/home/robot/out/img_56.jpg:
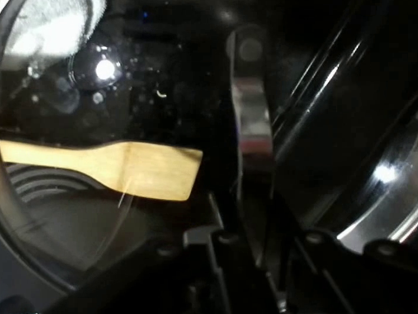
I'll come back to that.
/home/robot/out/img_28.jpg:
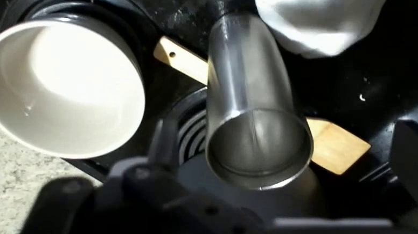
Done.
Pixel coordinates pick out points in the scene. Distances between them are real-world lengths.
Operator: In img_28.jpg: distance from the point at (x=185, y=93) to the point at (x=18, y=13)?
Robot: 20.6 centimetres
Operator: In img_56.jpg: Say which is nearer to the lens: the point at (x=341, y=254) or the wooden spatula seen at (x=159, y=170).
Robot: The point at (x=341, y=254)
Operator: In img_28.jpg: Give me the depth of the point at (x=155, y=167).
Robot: 12.1 centimetres
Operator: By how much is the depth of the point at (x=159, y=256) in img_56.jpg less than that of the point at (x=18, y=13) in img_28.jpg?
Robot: 31.0 centimetres
